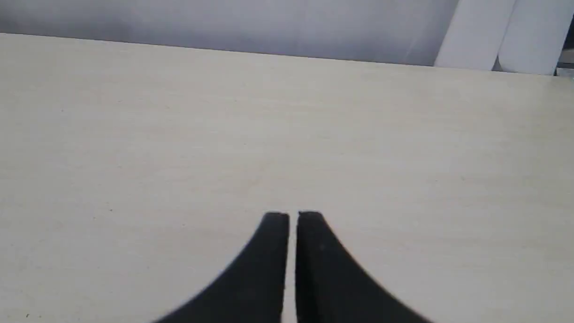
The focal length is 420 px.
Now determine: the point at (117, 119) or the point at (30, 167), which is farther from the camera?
point at (117, 119)
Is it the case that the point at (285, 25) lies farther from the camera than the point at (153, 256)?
yep
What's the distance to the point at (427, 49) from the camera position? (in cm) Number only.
69.6
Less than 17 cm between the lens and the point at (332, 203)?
nope
